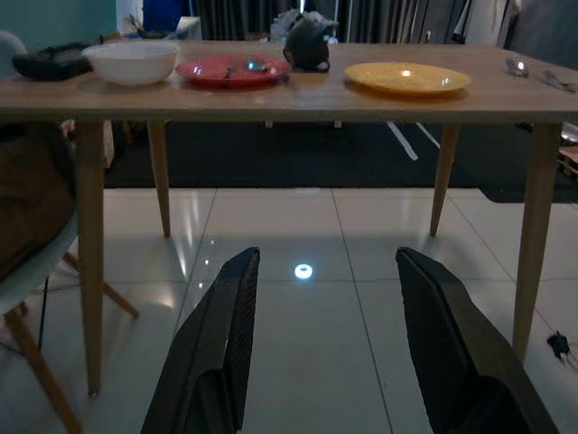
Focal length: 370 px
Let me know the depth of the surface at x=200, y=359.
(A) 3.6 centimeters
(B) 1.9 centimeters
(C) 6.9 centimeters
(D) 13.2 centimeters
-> C
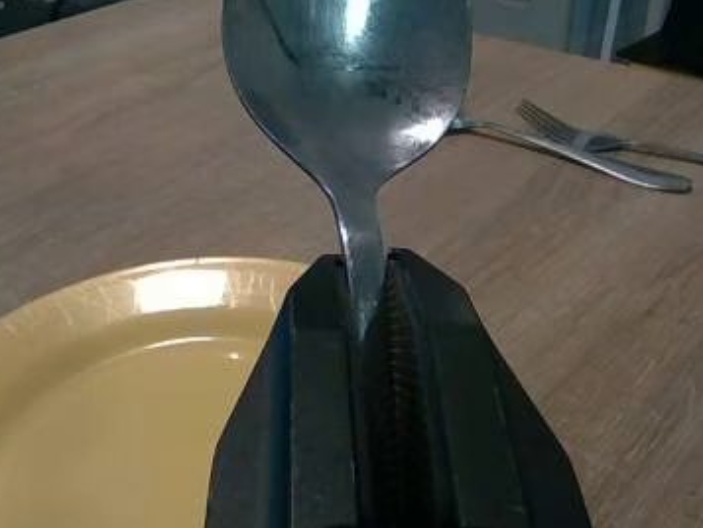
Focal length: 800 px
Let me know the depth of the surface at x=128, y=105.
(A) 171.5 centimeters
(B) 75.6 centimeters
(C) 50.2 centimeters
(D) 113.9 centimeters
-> C
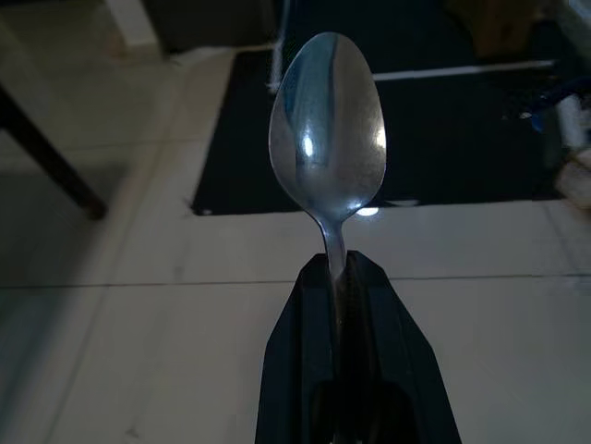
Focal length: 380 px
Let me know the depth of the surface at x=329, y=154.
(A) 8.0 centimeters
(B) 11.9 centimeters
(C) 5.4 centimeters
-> B
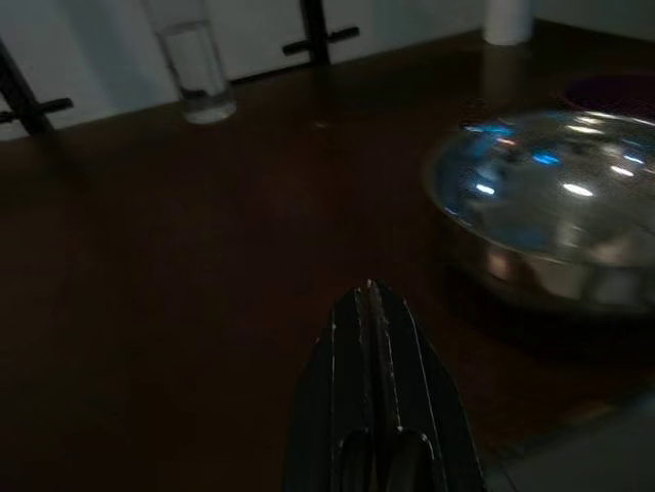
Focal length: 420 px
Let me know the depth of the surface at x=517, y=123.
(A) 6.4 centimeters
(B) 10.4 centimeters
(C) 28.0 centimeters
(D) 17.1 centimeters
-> C
